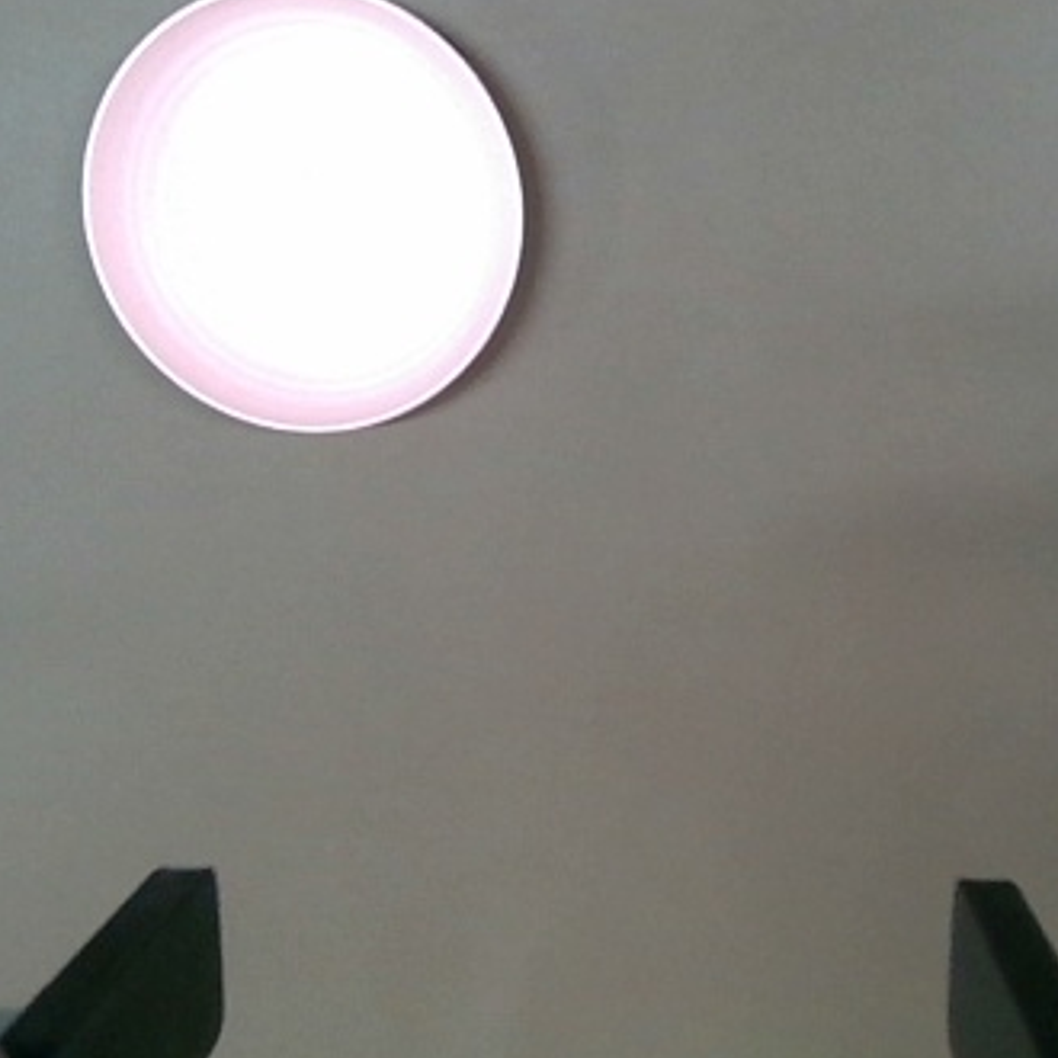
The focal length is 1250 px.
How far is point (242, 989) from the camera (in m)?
0.669
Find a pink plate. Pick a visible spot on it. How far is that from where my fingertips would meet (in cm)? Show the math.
Where the fingertips would meet: pixel (589, 951), depth ≈ 16.4 cm
Pink plate: pixel (296, 181), depth ≈ 56.8 cm
Forward = object depth - fingertip depth = 56.8 - 16.4 = 40.4 cm
Right of the fingertips ≈ -16.0 cm
Down from the fingertips ≈ -20.0 cm
Straight-line distance = √(forward² + right² + down²) = √(40.4² + (-16.0)² + (-20.0)²) = 47.8 cm
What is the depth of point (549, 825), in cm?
64.3
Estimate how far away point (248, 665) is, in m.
0.627
